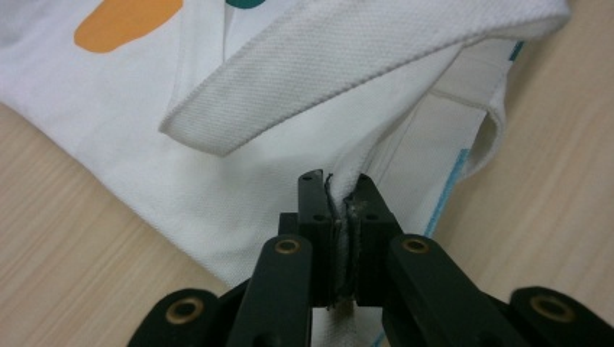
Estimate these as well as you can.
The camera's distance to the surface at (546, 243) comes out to 12.1 cm.
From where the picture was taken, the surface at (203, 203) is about 16.1 cm away.
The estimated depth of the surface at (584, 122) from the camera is 13.7 cm.
